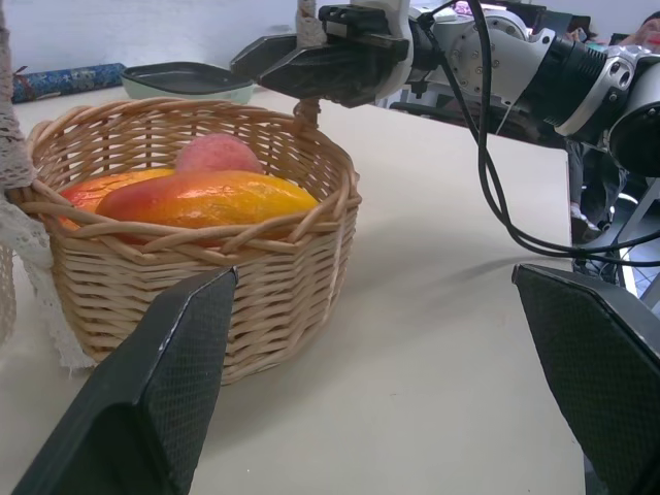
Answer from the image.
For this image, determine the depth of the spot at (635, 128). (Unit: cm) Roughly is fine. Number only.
28
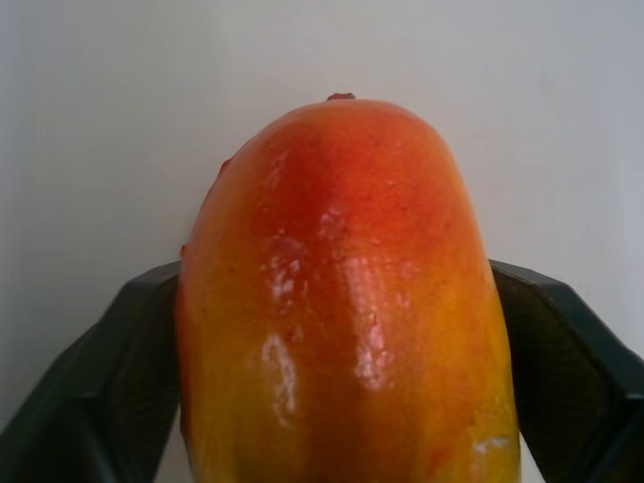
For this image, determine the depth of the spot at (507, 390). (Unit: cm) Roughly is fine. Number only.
6
